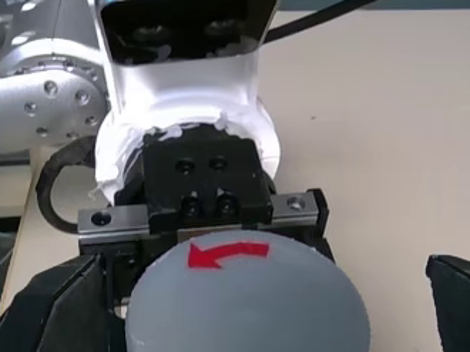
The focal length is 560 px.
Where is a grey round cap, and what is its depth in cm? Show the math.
Location: (247, 328)
Endpoints: (127, 323), (367, 351)
Size in the image = √((367 - 127)² + (351 - 323)²) = 242 px
Actual size ≈ 4.4 cm
Depth = focal length × actual size / size in the image = 560 × 4.4 / 242 = 10.2 cm
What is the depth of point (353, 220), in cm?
39.8
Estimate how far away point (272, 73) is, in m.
0.55
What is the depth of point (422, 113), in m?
0.50
